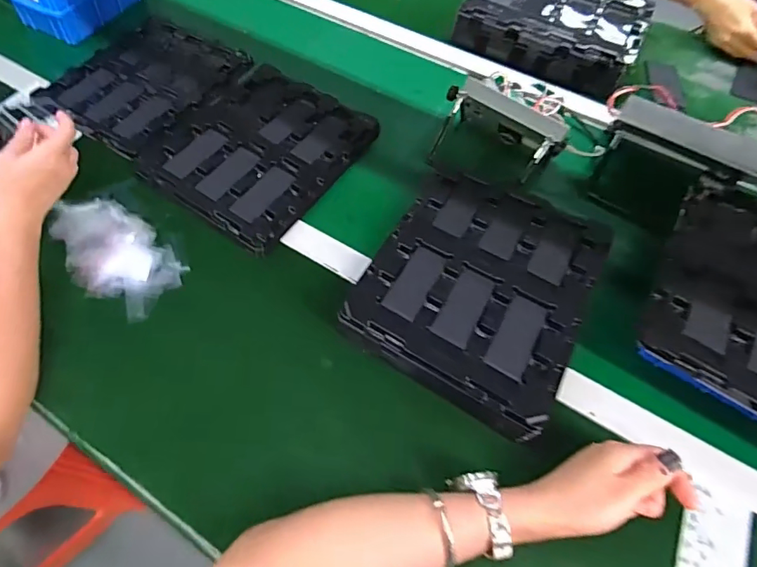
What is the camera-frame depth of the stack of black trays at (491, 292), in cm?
53.8
